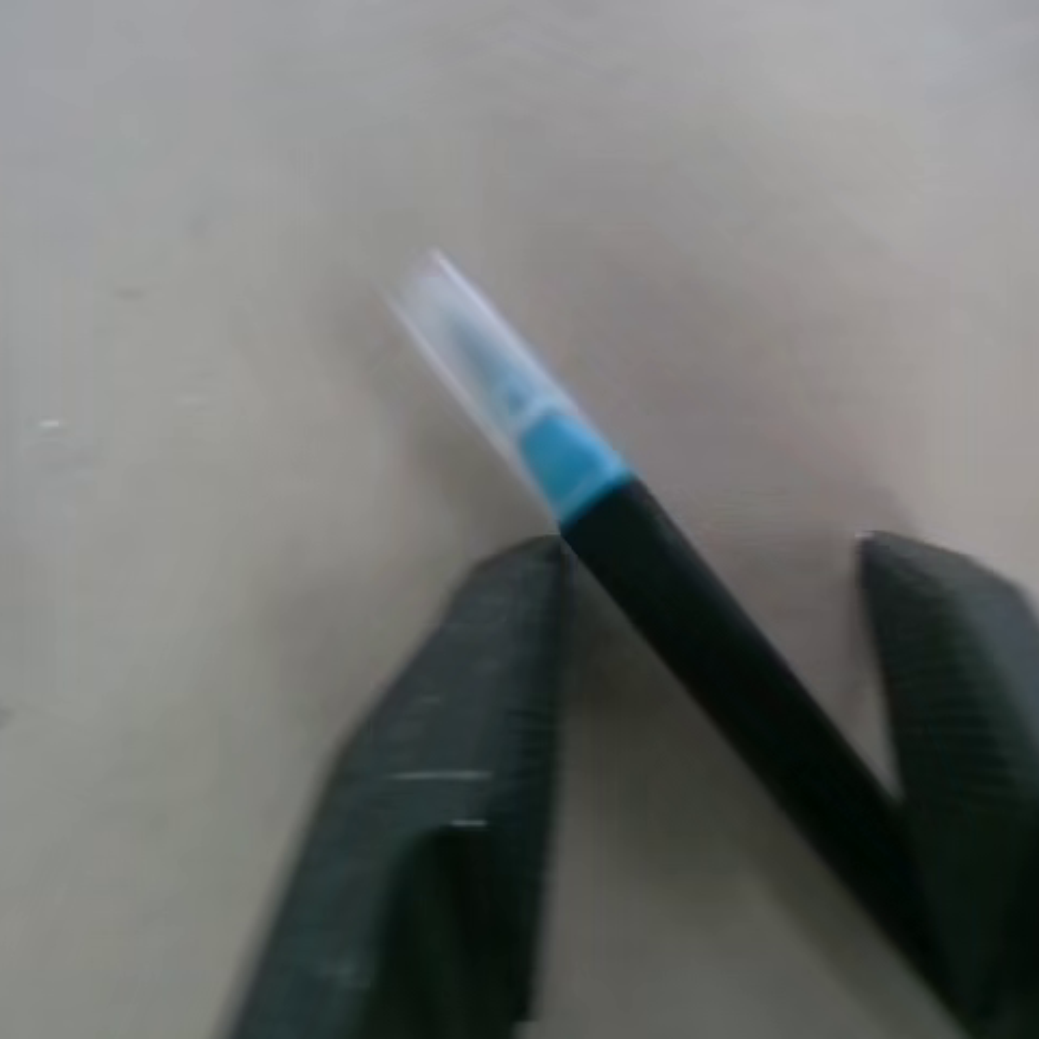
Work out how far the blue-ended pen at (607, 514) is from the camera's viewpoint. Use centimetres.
roughly 9.4 cm
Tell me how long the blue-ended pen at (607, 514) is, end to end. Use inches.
roughly 3.6 in
